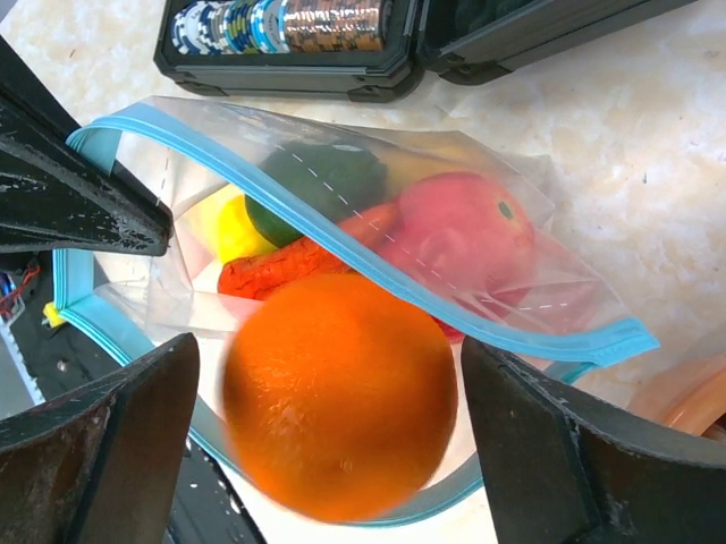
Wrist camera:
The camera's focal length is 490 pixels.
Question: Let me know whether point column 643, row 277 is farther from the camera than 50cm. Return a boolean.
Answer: False

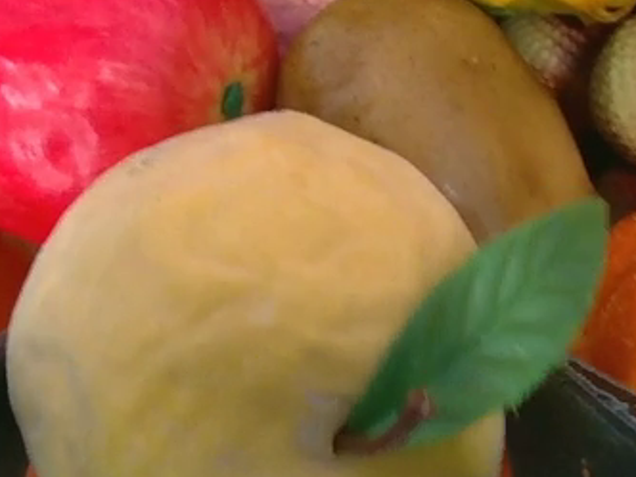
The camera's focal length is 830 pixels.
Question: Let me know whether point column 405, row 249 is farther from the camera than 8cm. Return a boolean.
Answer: True

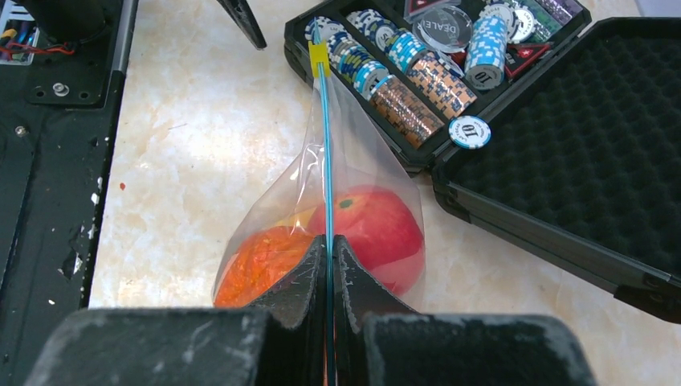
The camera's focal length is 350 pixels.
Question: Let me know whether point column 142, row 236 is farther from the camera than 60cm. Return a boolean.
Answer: False

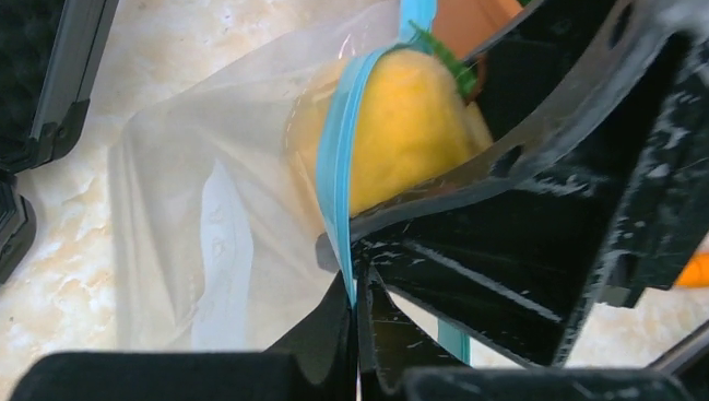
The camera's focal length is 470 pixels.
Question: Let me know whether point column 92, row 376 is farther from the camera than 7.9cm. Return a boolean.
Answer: False

